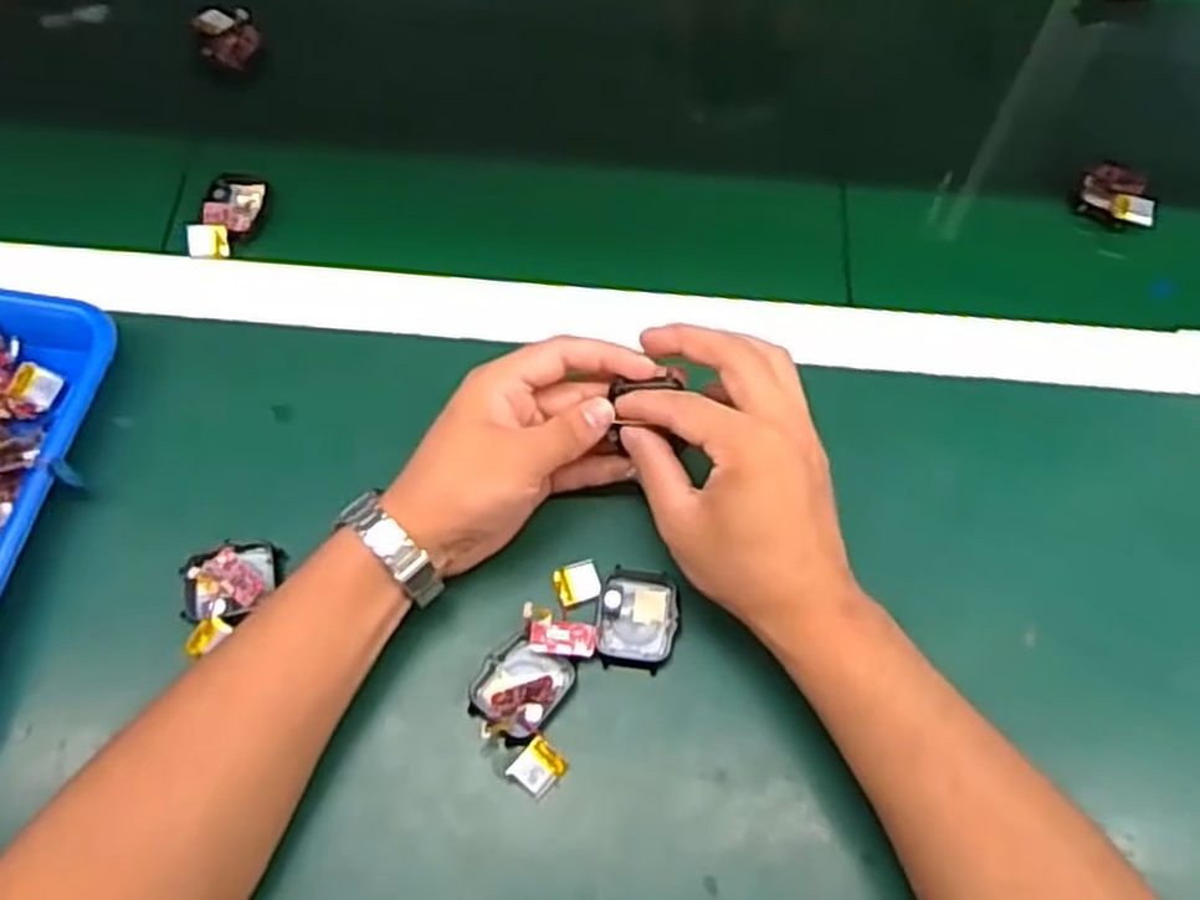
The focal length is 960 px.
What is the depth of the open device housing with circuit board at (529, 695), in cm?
44.1
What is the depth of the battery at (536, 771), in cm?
43.0
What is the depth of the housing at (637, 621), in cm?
46.4
